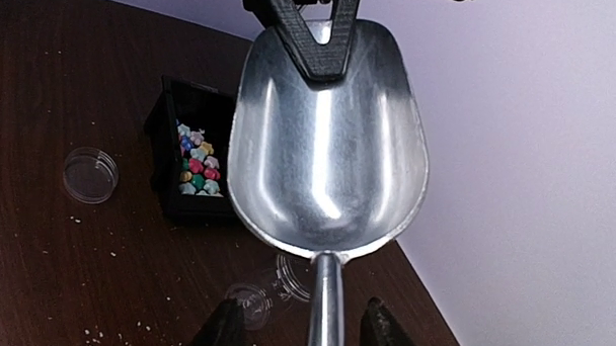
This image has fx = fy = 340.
how far till the fingertips are even with the metal scoop -> 4.5 cm
Operator question: how far should I jog the arm left/right and up/down to center on the metal scoop? -> 0.9 cm to the right / 2.1 cm up
